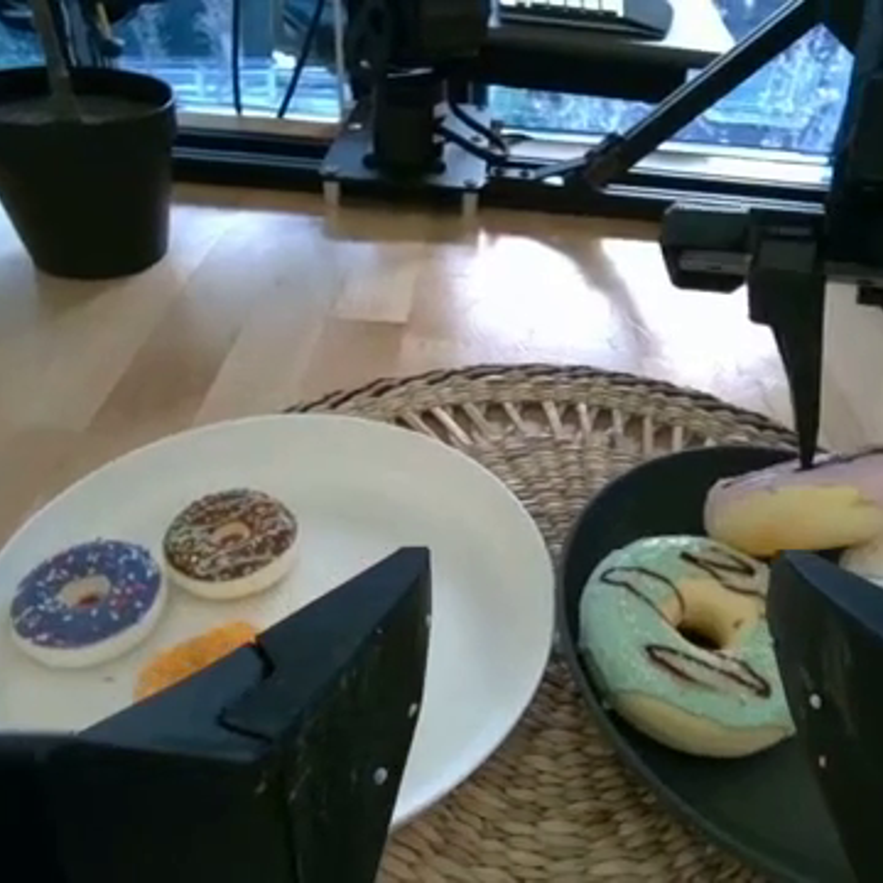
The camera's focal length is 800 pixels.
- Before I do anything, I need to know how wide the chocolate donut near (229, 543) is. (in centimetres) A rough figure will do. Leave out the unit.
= 4
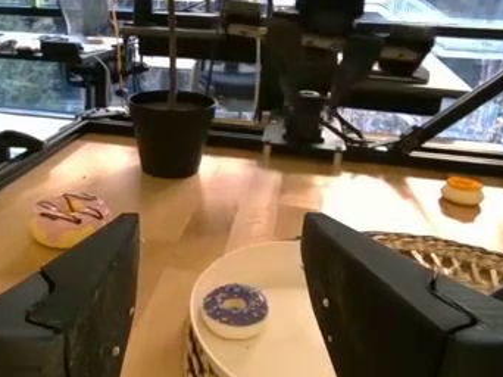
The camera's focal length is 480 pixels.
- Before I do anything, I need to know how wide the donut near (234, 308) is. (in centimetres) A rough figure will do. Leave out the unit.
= 4
